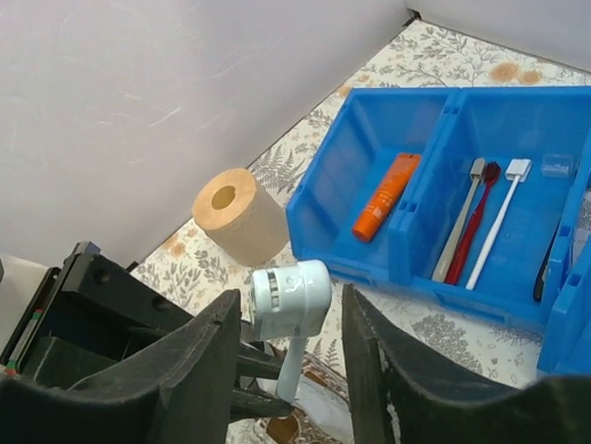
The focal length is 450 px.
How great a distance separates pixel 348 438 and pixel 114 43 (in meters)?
0.613

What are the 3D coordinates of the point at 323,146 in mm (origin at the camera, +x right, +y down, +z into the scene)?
(36, -96, 579)

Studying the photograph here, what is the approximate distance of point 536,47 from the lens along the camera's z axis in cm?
65.4

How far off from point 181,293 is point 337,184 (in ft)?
1.017

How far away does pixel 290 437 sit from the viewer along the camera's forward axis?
40.0cm

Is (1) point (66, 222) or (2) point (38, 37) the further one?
(1) point (66, 222)

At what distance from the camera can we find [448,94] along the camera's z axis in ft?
1.746

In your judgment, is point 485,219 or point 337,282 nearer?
point 485,219

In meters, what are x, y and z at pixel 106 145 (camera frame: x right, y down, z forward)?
(-0.307, -0.124, 0.731)

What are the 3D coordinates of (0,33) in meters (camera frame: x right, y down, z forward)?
(-0.384, -0.245, 0.587)

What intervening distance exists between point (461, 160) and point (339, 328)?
25.3 centimetres

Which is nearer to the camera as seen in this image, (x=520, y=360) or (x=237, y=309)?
(x=237, y=309)

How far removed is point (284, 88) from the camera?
839 millimetres

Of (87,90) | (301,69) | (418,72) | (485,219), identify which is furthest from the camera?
(301,69)

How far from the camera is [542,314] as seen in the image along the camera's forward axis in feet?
1.304

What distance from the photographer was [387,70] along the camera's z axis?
788mm

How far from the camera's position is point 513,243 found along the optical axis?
510mm

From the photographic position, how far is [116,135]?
73.1cm

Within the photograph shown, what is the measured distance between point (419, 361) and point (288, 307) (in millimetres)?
47

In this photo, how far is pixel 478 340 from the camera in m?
0.472

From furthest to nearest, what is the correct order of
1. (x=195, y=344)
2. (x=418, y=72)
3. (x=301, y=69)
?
(x=301, y=69)
(x=418, y=72)
(x=195, y=344)

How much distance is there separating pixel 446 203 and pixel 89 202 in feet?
1.909

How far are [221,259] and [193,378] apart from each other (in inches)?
25.40
